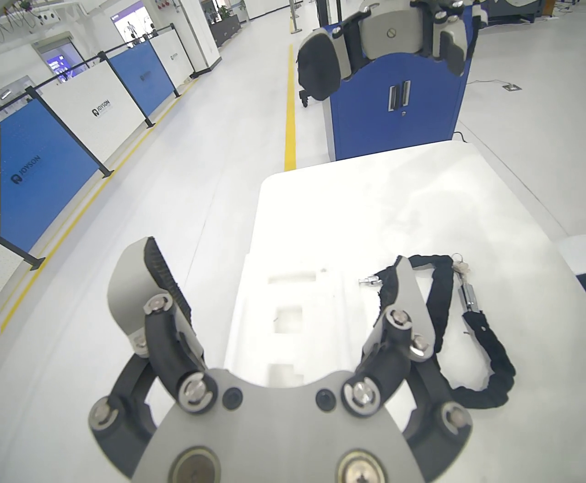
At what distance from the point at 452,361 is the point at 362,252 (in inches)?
9.16

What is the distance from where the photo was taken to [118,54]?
3.11 metres

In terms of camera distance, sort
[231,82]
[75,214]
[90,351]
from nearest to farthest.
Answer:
[90,351] < [75,214] < [231,82]

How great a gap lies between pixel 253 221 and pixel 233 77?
4.18 m

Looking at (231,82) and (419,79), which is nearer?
(419,79)

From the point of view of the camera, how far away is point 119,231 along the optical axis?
6.326 ft

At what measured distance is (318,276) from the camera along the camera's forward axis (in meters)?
0.42

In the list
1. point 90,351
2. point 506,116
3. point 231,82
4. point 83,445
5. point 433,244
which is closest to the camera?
point 433,244

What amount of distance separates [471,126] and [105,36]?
6.61 meters

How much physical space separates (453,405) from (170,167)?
284.9cm

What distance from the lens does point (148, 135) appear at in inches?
134.75

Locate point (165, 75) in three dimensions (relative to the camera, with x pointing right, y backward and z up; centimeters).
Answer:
(-229.0, -414.5, 338.9)

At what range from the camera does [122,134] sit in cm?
315.2

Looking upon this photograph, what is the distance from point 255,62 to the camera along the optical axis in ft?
14.49

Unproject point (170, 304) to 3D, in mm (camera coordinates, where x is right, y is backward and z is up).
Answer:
(-41, -82, -23)

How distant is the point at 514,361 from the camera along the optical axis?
0.28 meters

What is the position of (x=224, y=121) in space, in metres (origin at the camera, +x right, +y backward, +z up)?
(-0.728, -2.824, 1.626)

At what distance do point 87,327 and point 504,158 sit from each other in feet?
9.40

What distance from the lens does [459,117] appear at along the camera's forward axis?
1.63m

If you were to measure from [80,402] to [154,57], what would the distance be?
5.38 m

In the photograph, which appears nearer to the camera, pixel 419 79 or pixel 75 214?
pixel 419 79

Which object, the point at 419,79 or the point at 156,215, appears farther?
the point at 156,215

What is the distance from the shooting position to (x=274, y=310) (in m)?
0.40
